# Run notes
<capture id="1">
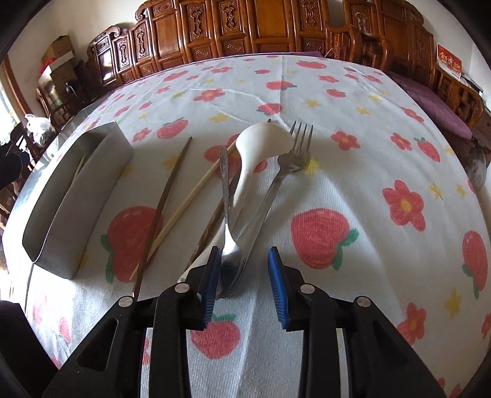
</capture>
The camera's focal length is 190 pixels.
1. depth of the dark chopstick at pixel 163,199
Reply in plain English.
Around 0.173 metres.
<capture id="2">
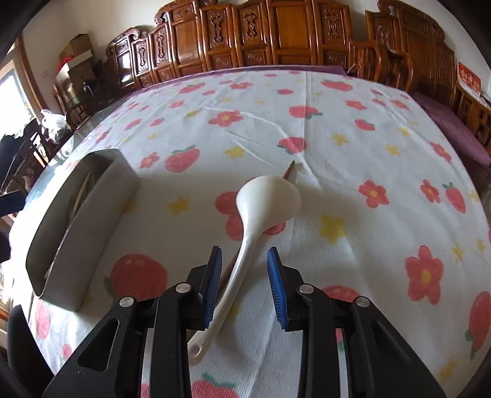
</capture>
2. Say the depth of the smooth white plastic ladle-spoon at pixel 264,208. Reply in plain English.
About 0.136 metres.
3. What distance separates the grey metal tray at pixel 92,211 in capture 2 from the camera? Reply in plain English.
Approximately 0.151 metres.
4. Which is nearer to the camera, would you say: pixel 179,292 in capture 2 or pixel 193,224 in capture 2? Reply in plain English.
That's pixel 179,292 in capture 2.
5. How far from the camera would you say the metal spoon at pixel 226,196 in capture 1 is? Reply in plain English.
Roughly 0.159 metres from the viewpoint.
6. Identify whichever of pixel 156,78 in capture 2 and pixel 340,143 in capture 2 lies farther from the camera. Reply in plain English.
Pixel 156,78 in capture 2 is further away.
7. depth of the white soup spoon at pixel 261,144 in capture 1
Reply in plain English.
Around 0.162 metres.
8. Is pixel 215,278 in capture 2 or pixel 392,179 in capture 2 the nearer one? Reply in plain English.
Pixel 215,278 in capture 2, I think.
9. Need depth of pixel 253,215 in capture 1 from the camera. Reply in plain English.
I'd say 0.149 metres.
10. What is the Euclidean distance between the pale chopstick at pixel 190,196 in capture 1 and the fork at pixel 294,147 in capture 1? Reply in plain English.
They're about 0.113 metres apart.
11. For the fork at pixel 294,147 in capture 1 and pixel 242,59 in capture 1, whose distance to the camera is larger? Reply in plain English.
That would be pixel 242,59 in capture 1.
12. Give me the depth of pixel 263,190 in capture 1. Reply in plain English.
Somewhere near 0.162 metres.
